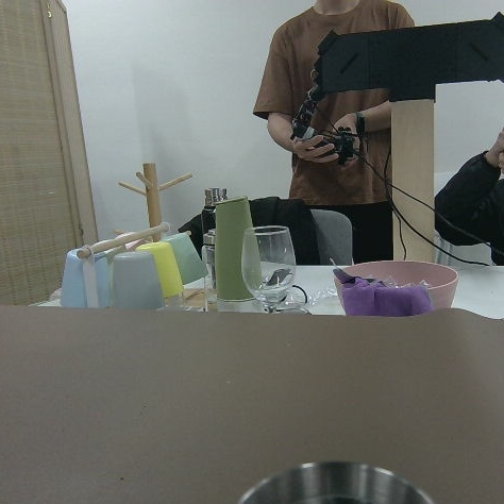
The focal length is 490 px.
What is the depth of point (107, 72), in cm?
257.2
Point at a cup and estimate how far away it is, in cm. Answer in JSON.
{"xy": [136, 287], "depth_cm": 71.8}
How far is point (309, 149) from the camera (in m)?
1.457
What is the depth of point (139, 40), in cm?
251.3
